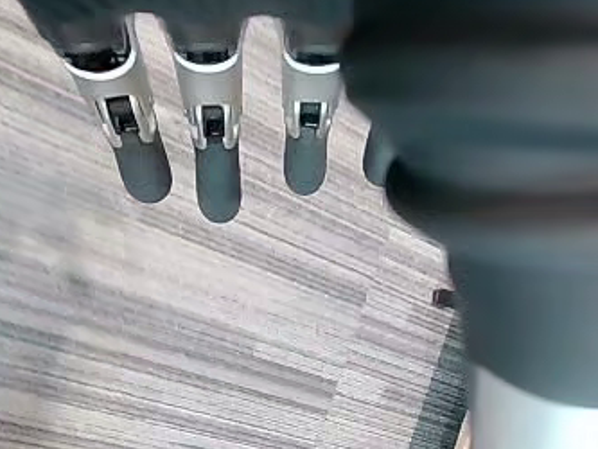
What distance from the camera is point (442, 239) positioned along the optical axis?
6.7 centimetres

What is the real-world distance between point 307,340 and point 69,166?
1.056ft

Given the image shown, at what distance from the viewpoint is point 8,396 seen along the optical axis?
1.563 ft

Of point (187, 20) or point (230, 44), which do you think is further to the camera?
point (230, 44)

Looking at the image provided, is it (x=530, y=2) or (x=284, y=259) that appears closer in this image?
(x=530, y=2)

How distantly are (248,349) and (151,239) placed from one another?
0.536 ft

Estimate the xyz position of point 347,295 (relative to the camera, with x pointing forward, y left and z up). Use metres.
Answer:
(0.651, -0.058, -0.085)

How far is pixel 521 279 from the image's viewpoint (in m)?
0.063

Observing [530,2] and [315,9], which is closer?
[530,2]

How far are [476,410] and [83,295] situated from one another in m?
0.495

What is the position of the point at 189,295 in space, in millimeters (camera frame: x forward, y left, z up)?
(559, 116, -74)

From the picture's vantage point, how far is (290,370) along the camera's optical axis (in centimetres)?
61.5

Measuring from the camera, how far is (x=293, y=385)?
0.617m

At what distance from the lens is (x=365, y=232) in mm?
661

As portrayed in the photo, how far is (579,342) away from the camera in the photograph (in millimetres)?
62

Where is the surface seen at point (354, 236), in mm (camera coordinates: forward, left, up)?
(655, -66, -14)

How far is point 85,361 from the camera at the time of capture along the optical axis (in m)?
0.508

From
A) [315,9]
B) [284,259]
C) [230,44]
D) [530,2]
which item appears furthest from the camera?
[284,259]

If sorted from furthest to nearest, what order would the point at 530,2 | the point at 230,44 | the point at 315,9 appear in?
1. the point at 230,44
2. the point at 315,9
3. the point at 530,2

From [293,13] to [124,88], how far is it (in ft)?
0.227

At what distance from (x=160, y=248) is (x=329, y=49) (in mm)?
446

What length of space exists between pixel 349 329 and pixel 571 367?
1.968 ft

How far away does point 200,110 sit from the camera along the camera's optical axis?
0.476ft
